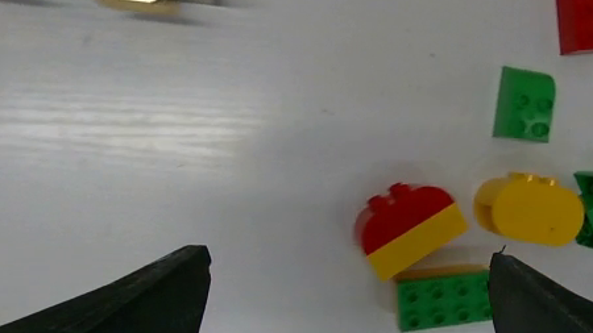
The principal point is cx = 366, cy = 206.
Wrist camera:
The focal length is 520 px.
Identify the green square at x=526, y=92 and give its position relative to the camera as x, y, z in centimeters, using the axes x right, y down, z forward.
(10.1, -7.2, 32.6)
